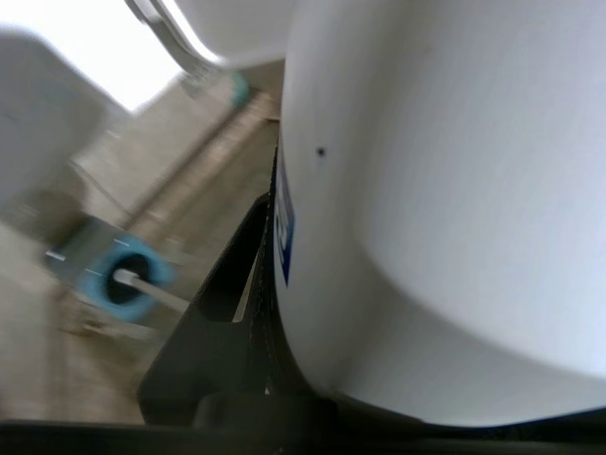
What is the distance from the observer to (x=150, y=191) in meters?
0.80

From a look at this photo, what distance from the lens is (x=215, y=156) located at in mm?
833

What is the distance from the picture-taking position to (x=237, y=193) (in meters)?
0.92

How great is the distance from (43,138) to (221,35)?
13.9 cm

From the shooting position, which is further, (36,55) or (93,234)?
(93,234)

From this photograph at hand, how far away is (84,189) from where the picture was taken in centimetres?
71.3

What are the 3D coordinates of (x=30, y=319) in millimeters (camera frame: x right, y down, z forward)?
(-444, 150, 691)

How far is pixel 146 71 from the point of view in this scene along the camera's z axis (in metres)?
0.32

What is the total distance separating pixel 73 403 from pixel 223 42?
28.98 inches

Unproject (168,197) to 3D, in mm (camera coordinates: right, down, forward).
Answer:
(-249, -57, 778)

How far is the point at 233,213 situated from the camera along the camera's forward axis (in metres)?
0.91

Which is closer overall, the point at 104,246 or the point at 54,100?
the point at 54,100

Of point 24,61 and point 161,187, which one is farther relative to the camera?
point 161,187

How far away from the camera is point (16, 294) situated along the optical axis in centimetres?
67.1

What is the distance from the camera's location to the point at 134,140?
76.3 centimetres

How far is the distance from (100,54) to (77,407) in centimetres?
68.8

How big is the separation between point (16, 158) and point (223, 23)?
161 mm

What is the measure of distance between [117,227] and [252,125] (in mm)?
343

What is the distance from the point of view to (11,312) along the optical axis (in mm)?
670

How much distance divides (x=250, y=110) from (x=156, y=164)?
0.750 feet

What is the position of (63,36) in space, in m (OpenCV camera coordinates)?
(-0.157, -0.125, 0.276)
